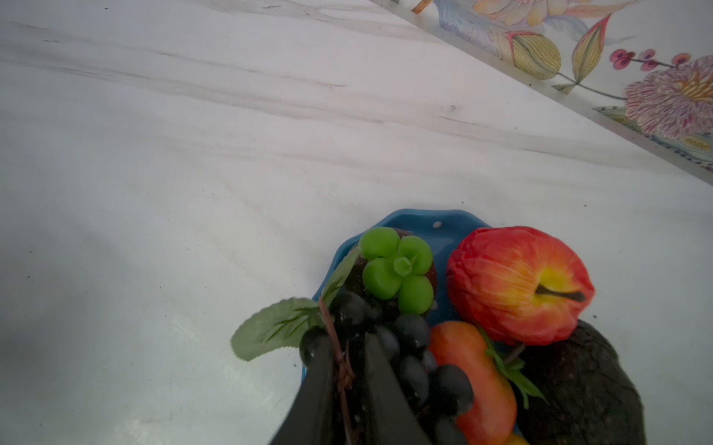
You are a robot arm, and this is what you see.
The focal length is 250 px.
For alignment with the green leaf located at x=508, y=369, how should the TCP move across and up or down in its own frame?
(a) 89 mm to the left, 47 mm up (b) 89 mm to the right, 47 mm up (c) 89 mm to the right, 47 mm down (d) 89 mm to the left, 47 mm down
c

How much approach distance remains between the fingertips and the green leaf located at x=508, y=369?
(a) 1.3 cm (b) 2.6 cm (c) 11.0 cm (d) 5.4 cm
b

